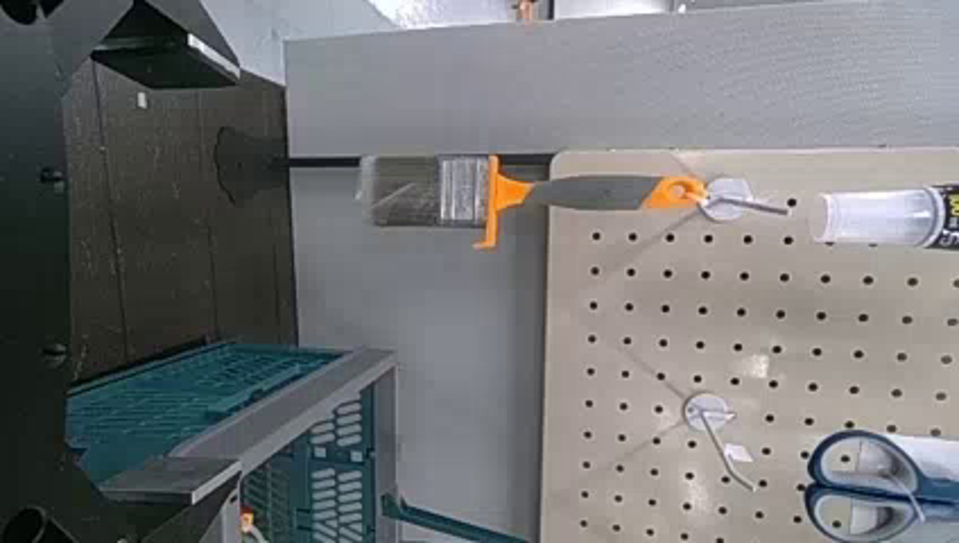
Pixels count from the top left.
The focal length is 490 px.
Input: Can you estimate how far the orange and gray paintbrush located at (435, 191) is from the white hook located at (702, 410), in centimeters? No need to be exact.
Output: Looks like 28 centimeters.
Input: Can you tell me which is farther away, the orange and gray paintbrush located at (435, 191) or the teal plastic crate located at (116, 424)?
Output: The orange and gray paintbrush lies farther out.
